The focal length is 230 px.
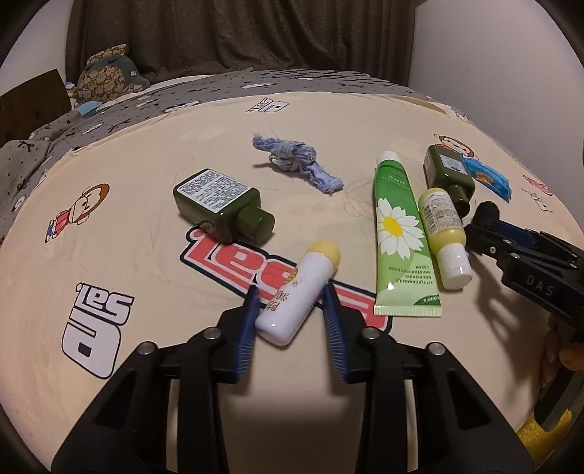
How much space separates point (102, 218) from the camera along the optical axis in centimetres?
17.4

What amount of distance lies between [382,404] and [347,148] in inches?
10.21

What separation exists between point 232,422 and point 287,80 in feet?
2.513

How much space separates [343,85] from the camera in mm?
565

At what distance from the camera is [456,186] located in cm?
16.9

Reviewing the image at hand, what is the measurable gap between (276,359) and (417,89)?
205.4cm

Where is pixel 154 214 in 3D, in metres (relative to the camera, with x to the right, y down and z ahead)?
(-0.122, -0.018, 0.172)

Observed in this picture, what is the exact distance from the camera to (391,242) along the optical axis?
5.63 inches

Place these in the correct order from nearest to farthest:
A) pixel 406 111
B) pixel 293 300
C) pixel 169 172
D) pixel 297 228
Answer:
pixel 293 300
pixel 297 228
pixel 169 172
pixel 406 111

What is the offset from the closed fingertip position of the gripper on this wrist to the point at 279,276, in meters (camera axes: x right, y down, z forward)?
(-0.007, -0.010, 0.002)

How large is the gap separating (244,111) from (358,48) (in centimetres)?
145.7

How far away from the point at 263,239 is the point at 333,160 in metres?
0.132

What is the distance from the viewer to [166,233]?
6.13 inches

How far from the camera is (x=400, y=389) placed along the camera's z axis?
0.048 m

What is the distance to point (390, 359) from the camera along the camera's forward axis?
6.1cm

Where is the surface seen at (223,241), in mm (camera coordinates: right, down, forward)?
(-46, 5, 146)

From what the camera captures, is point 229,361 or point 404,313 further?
point 404,313

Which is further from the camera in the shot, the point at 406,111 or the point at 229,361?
the point at 406,111

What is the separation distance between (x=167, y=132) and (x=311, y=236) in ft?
1.083

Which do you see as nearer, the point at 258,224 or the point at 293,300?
the point at 293,300

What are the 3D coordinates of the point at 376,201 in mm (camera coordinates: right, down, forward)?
(68, -27, 171)

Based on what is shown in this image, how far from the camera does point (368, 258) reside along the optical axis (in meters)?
0.143

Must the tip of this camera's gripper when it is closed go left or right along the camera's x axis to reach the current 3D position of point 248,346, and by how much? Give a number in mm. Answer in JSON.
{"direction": "left", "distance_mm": 18}

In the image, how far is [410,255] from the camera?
0.449ft

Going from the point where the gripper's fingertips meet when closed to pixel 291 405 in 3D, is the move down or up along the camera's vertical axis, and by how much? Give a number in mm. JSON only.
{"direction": "down", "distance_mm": 45}

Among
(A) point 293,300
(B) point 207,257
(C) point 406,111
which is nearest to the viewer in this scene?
(A) point 293,300

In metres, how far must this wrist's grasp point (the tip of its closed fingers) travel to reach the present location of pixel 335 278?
0.028
